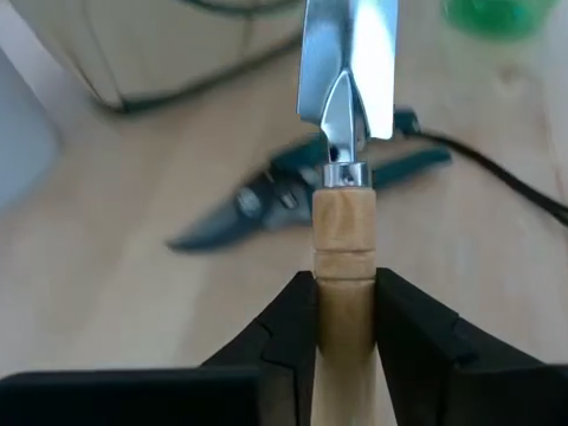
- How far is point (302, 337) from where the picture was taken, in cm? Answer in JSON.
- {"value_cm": 6.7}
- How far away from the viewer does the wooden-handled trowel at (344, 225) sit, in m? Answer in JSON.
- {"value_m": 0.092}
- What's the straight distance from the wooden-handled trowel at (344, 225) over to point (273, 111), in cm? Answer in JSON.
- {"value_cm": 18.6}
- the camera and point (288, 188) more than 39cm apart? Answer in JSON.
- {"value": false}
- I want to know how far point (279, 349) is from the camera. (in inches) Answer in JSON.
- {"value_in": 2.5}
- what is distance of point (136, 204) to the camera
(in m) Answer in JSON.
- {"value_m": 0.226}
